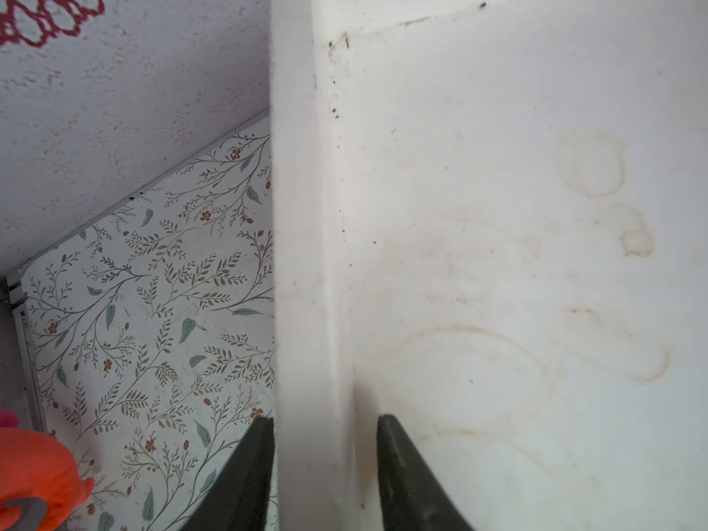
| estimated depth of the spot at pixel (570,458) | 9.0 cm. |
| the spot at pixel (259,405) camera depth | 33.9 cm. |
| distance from camera to the spot at pixel (468,281) | 10.5 cm. |
| the spot at pixel (515,159) depth from viewpoint | 11.0 cm. |
| depth at the spot at pixel (530,443) | 9.2 cm. |
